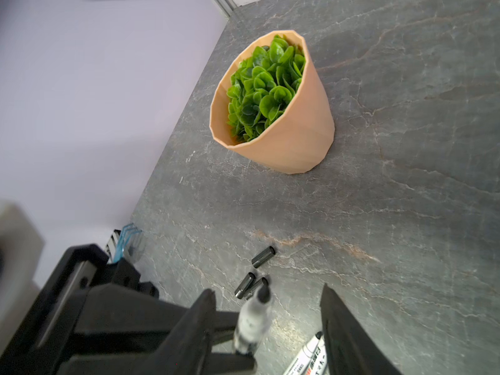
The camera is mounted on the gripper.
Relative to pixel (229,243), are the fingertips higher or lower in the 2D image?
lower
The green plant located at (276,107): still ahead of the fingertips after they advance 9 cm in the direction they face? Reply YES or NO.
YES
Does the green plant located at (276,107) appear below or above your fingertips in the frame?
above
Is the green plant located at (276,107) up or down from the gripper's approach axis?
up
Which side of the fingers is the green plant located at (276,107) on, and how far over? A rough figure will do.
right by 0.01 m
